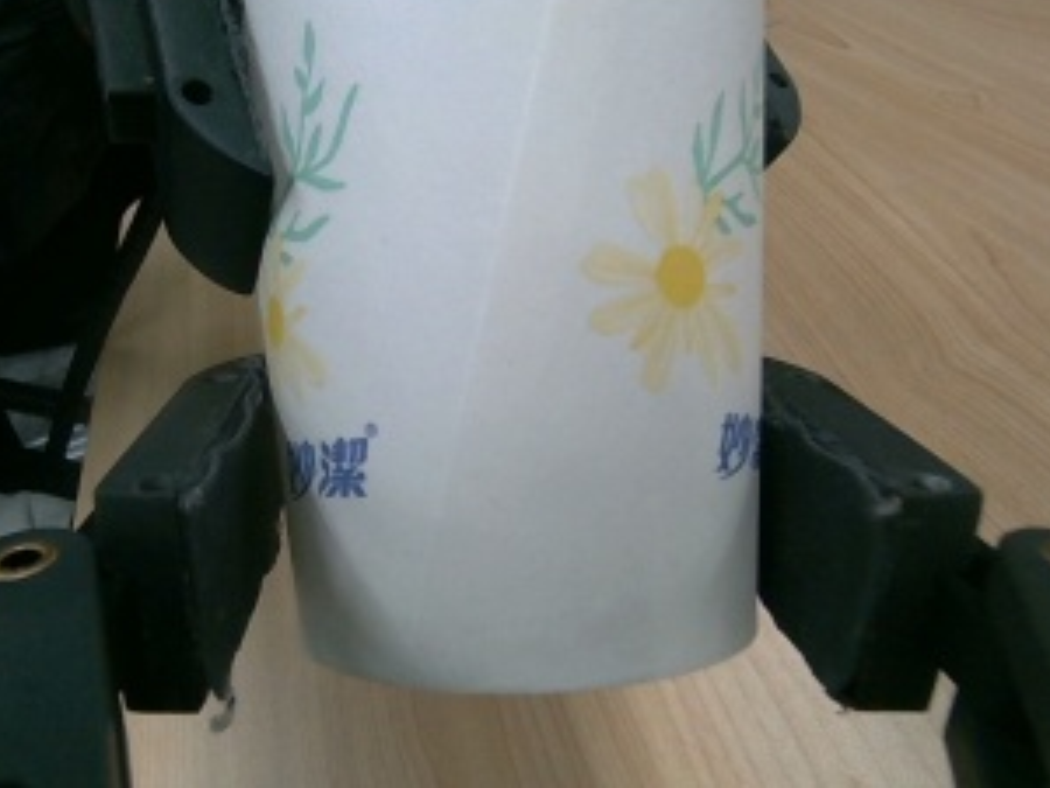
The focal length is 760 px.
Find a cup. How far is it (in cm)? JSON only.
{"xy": [519, 299], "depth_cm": 7.0}
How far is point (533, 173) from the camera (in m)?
0.07
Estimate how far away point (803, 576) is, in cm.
7.9
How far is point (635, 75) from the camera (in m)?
0.07
